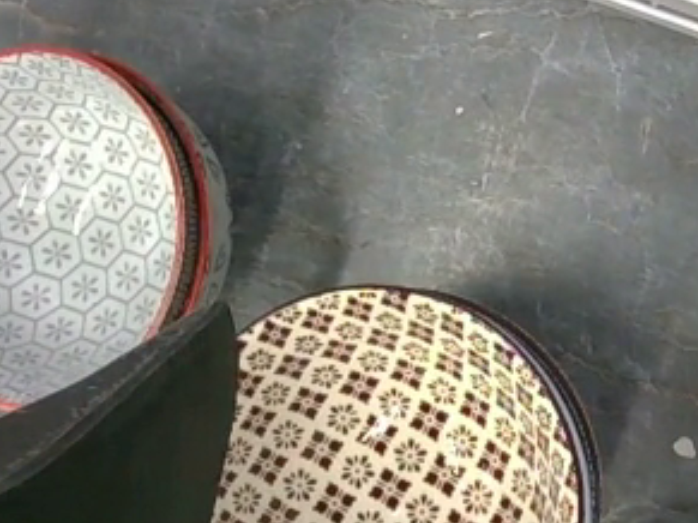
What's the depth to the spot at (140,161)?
roughly 30.5 cm
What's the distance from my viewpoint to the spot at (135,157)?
roughly 30.6 cm
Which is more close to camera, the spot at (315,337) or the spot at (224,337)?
the spot at (224,337)
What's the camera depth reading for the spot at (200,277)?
roughly 30.1 cm
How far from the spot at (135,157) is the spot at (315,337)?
roughly 9.4 cm
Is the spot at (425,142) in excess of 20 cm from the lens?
yes
